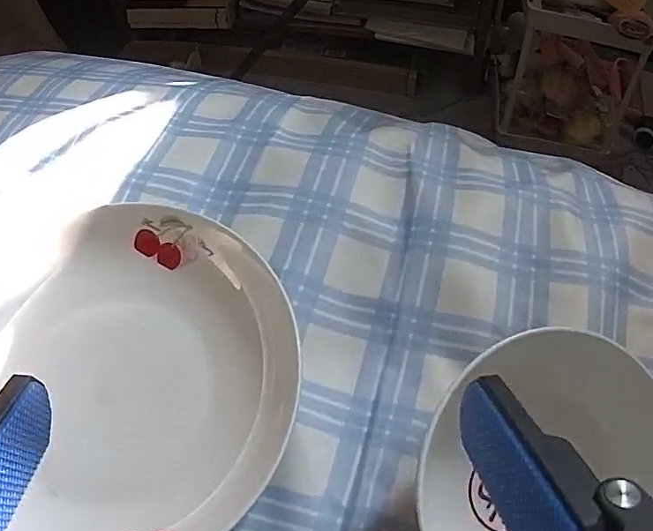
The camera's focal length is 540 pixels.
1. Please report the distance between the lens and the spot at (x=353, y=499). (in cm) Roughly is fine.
21 centimetres.
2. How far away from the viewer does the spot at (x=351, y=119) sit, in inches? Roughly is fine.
14 inches.
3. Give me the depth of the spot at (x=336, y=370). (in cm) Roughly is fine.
24 centimetres.
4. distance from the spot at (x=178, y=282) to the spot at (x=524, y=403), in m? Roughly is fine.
0.17 metres.
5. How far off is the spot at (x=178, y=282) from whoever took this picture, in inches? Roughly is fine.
10 inches.
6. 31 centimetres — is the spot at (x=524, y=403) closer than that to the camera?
Yep.
